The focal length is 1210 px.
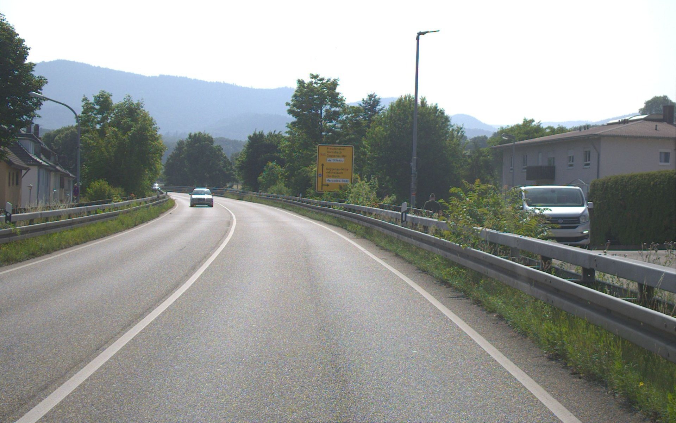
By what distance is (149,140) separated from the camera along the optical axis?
73645 mm

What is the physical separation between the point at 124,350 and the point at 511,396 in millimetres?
4004

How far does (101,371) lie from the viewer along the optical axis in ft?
32.5

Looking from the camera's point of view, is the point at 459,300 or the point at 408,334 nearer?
the point at 408,334

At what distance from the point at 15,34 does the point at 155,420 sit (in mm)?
53389

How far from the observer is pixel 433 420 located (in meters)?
8.08

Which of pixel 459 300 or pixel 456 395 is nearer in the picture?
pixel 456 395

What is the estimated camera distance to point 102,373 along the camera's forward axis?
9845 millimetres

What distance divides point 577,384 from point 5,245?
710 inches

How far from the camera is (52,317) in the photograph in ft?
46.3

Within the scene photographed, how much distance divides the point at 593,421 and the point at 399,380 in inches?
79.0

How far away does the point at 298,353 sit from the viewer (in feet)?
36.2

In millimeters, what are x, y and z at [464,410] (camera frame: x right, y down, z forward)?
(883, 1388, 8283)

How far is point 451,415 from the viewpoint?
320 inches

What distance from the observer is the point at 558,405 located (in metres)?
8.52

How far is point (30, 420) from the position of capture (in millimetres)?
7827

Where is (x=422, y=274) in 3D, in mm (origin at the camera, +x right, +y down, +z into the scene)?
(1510, 1164, 20929)

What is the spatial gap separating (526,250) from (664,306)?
6678 mm

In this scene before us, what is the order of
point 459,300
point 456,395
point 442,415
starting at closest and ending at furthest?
point 442,415
point 456,395
point 459,300

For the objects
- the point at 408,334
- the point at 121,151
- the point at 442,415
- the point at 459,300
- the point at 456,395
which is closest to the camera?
the point at 442,415

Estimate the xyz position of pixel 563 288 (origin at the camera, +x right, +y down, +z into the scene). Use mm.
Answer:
(2196, 777, 11650)

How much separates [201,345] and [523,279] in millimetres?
4274

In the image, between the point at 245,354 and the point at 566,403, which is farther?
the point at 245,354
